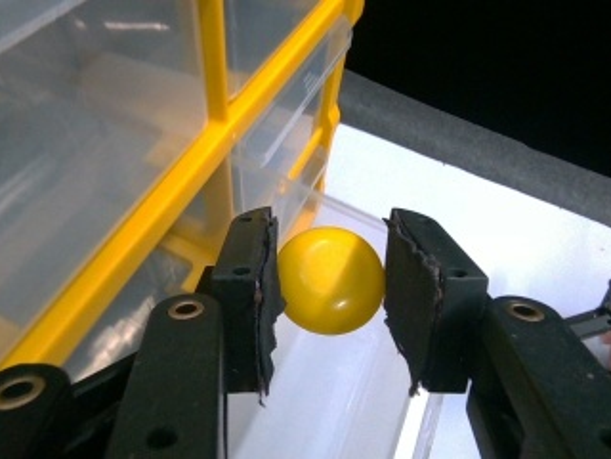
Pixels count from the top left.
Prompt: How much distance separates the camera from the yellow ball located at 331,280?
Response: About 9 centimetres

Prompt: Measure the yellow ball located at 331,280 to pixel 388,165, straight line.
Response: About 38 centimetres

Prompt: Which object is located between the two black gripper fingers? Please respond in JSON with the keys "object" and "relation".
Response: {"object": "yellow ball", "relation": "between the two black gripper fingers"}

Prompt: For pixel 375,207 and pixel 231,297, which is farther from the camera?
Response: Pixel 375,207

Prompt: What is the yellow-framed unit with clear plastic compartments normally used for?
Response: It is normally used for storing and organising small items.

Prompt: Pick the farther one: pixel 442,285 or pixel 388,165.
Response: Pixel 388,165

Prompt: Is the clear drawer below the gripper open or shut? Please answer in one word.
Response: Open

